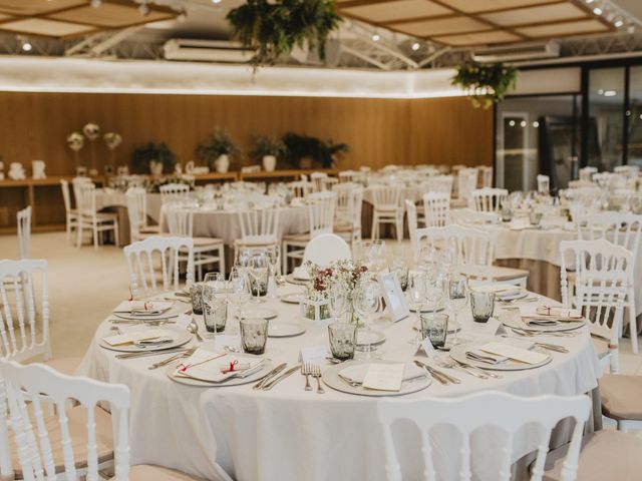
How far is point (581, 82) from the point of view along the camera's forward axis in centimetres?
1566

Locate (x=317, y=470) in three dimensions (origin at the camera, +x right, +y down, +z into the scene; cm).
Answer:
(-1, 73, 229)

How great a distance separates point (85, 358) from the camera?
10.4ft

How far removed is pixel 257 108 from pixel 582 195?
974cm

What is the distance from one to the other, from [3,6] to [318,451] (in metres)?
8.28

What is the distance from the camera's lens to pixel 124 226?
11492 millimetres

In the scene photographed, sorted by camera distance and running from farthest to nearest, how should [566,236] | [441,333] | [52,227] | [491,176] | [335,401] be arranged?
[491,176], [52,227], [566,236], [441,333], [335,401]

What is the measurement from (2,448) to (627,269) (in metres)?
3.27

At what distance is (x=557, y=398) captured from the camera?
1770mm

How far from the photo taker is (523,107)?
666 inches

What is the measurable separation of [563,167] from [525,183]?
104 centimetres

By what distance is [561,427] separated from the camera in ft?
8.91

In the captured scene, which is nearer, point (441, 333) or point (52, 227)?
point (441, 333)

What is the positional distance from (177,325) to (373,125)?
15.9 meters

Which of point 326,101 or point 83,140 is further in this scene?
point 326,101

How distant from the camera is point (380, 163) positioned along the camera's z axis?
61.8 ft

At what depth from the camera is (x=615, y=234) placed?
18.8ft

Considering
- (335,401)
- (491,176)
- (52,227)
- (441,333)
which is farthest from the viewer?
(491,176)

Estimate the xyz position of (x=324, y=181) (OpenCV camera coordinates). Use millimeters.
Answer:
(64, -1070, 13086)

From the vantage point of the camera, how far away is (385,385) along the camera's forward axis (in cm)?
236

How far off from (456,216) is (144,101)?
10636 mm

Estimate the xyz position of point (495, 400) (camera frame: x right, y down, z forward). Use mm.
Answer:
(429, 394, 1769)

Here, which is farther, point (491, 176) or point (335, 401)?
point (491, 176)
